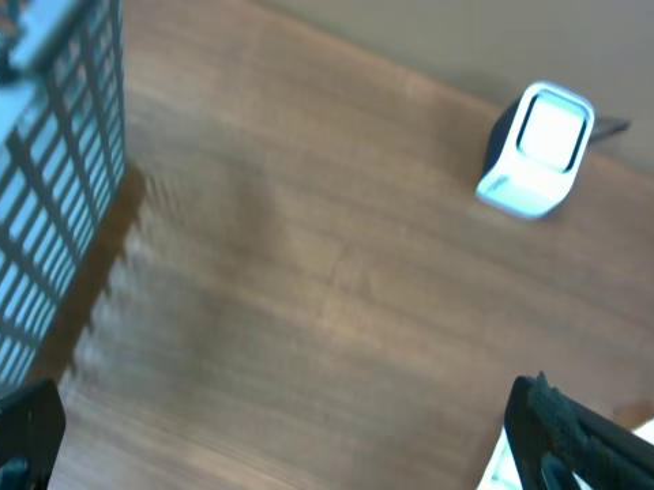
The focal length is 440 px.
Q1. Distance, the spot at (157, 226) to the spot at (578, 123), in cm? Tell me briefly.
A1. Looks like 48.0 cm.

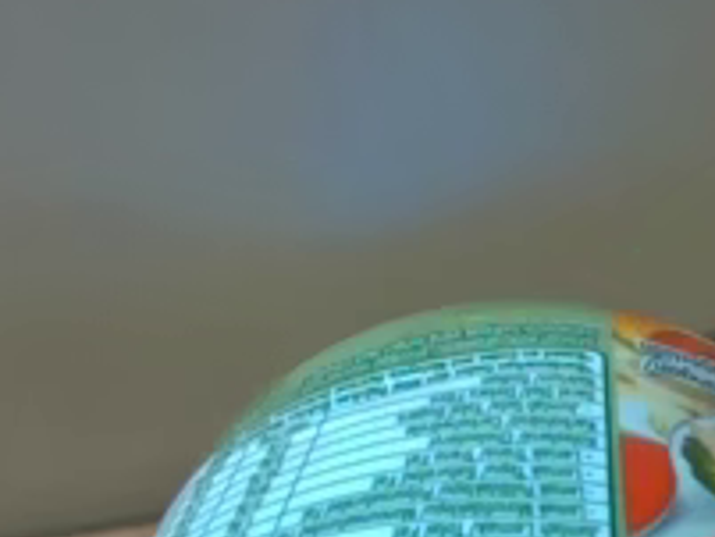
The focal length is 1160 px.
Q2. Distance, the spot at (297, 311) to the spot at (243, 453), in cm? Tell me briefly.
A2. Looks like 32.5 cm.

